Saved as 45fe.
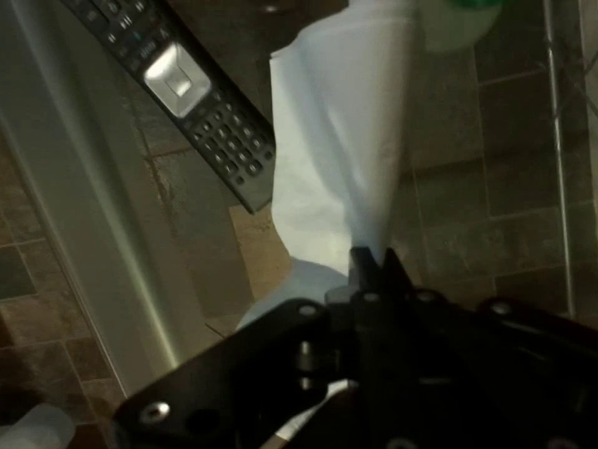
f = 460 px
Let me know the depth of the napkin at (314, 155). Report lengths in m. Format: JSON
{"answer_m": 0.169}
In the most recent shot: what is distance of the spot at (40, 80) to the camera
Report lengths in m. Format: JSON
{"answer_m": 0.338}
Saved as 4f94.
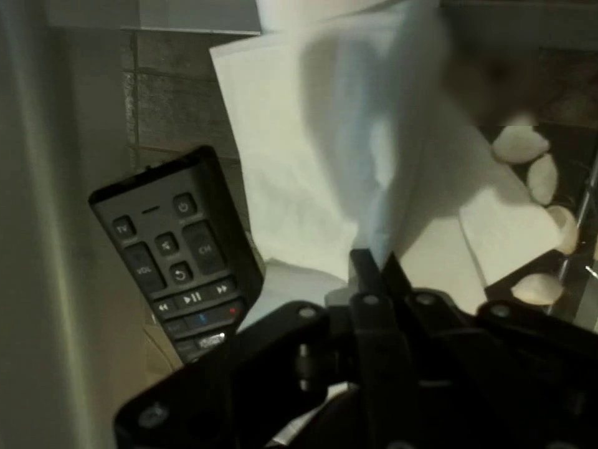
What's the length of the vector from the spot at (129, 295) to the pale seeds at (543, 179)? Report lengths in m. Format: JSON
{"answer_m": 0.209}
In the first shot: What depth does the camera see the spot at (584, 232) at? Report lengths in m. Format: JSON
{"answer_m": 1.056}
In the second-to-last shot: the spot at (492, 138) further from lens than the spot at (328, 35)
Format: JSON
{"answer": true}
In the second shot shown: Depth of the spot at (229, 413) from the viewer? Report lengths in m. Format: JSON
{"answer_m": 0.087}
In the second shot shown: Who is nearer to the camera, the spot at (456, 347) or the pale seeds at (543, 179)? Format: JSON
{"answer": "spot at (456, 347)"}
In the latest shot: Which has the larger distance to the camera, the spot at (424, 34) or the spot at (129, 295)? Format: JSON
{"answer": "spot at (129, 295)"}
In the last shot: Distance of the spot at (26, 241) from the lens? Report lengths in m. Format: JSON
{"answer_m": 0.231}
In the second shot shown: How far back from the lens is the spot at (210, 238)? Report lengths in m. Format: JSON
{"answer_m": 0.173}
